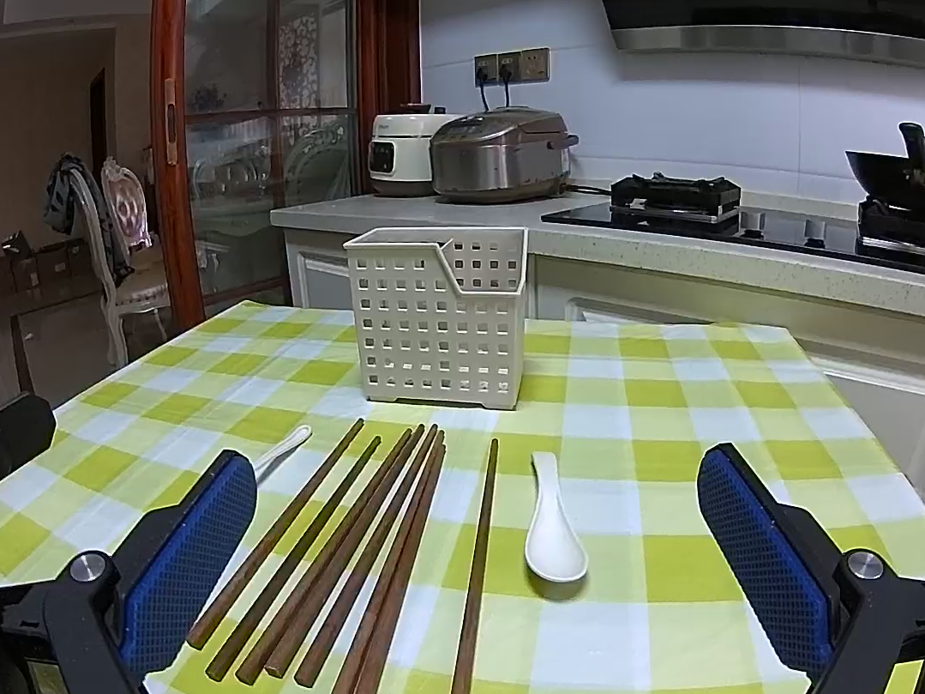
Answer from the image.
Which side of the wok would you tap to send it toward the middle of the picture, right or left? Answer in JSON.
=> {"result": "right"}
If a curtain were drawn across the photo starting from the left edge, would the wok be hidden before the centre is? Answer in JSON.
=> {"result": "no"}
